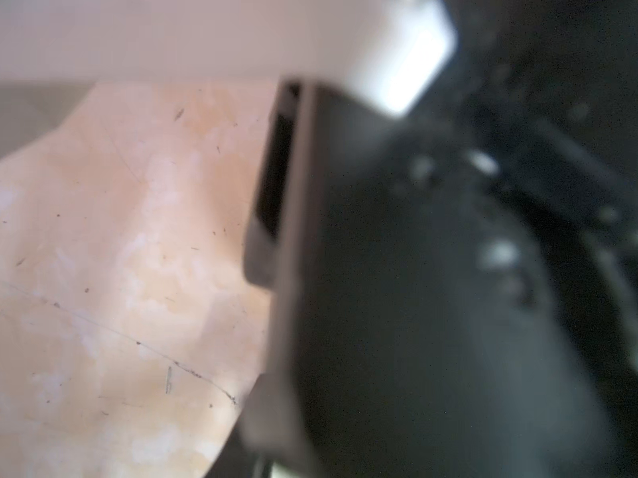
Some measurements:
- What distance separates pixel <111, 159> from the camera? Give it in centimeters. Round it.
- I'd estimate 13 cm.
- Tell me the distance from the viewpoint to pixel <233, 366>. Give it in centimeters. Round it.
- Depth: 14 cm.
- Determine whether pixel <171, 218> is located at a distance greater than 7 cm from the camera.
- Yes
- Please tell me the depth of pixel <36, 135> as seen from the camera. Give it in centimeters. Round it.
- About 13 cm from the camera.
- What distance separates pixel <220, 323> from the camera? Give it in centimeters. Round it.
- Somewhere near 14 cm.
